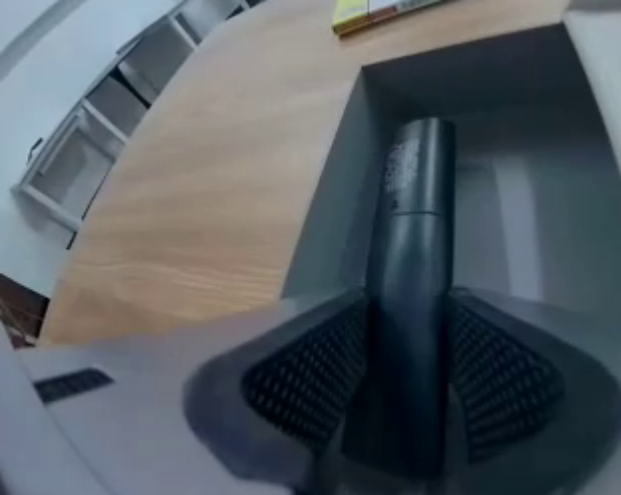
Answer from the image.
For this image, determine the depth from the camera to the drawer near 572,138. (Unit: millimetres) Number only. 114
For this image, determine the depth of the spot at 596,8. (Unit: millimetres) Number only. 62
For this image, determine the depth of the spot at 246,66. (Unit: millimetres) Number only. 391
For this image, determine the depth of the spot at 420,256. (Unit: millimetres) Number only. 112
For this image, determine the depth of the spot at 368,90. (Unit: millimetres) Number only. 159
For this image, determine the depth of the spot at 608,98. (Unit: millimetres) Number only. 60
